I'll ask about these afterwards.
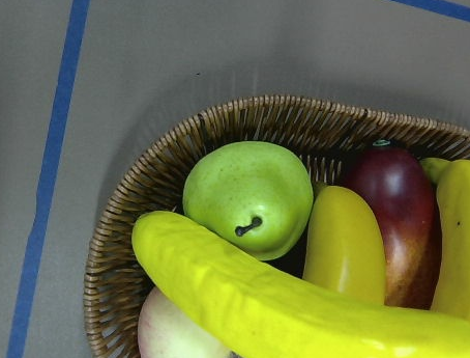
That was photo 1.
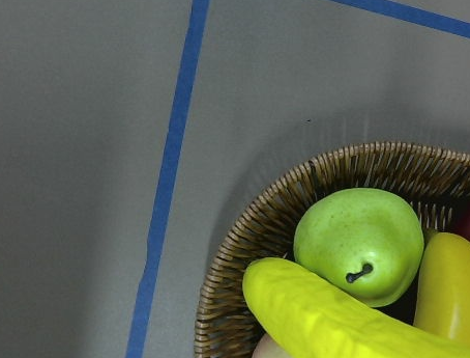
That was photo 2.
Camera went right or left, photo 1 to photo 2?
left
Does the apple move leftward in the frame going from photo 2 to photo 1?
yes
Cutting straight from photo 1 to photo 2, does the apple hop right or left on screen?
right
